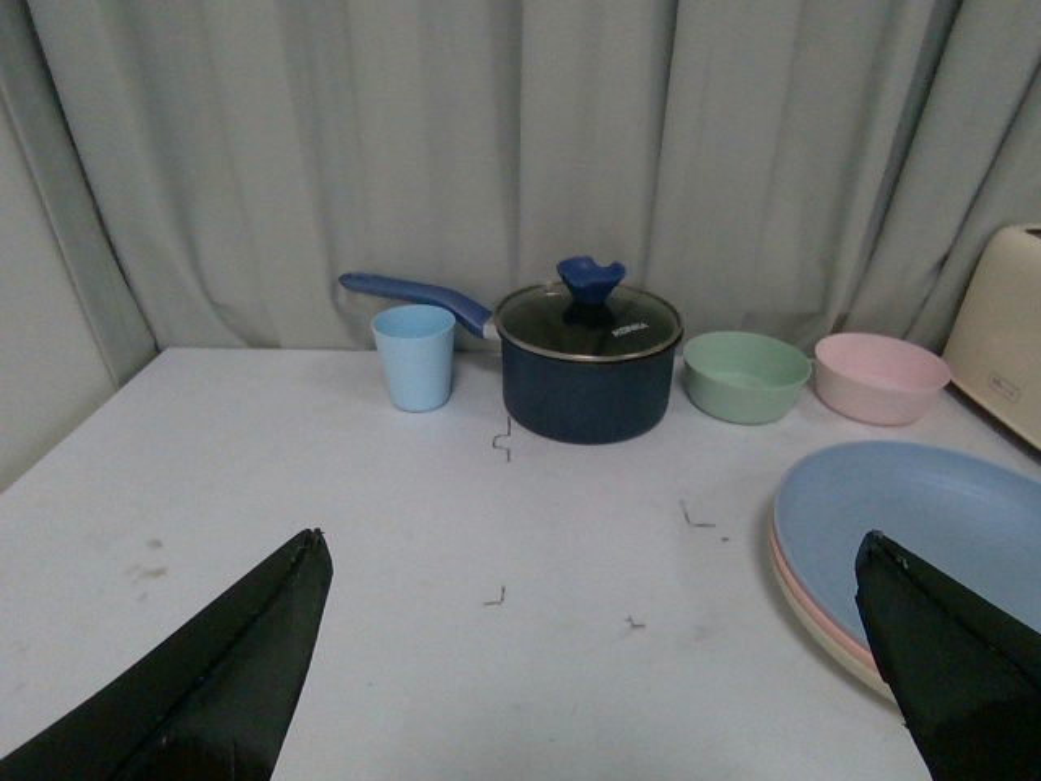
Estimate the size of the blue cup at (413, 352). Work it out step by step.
Physical size ~ 10.3 cm
Edges: (413, 305), (413, 410)
Apparent size = 410 - 305 = 105 px
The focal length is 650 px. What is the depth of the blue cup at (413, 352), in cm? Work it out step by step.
Depth = focal length * physical size / apparent size = 650 * 10.3 / 105 = 63.8 cm
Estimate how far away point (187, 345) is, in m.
0.720
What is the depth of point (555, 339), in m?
0.544
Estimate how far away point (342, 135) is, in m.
0.575
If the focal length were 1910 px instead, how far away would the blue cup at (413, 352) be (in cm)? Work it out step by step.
Depth = focal length * physical size / apparent size = 1910 * 10.3 / 105 = 187.4 cm
